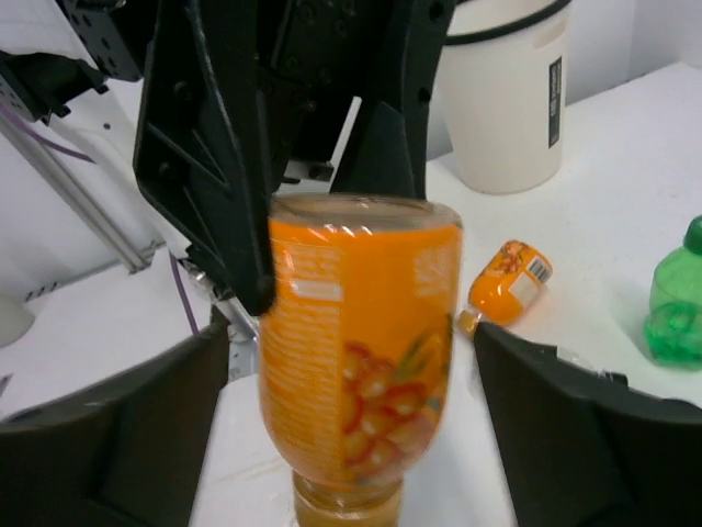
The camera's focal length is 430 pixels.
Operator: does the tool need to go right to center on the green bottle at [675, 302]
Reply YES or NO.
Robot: YES
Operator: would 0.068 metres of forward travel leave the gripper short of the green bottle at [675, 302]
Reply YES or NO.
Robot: YES
